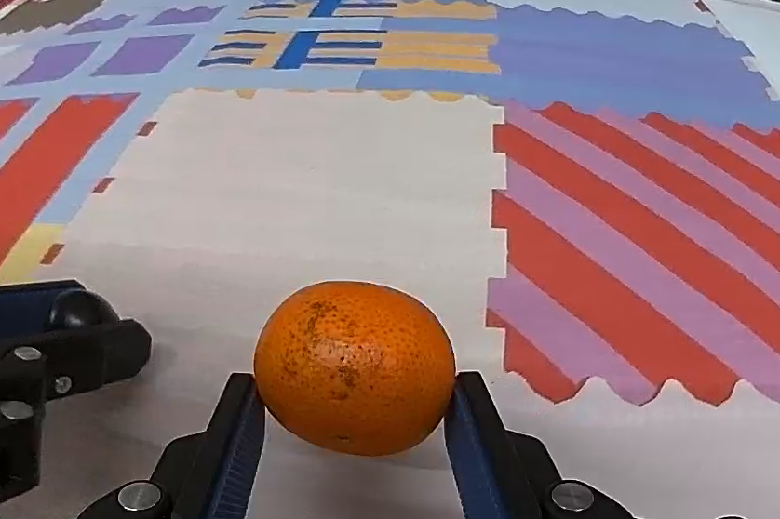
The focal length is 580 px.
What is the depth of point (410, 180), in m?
0.25
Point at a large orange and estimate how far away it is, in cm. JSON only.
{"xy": [353, 364], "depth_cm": 10.1}
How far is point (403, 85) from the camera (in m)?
0.31
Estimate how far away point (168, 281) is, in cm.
21.6
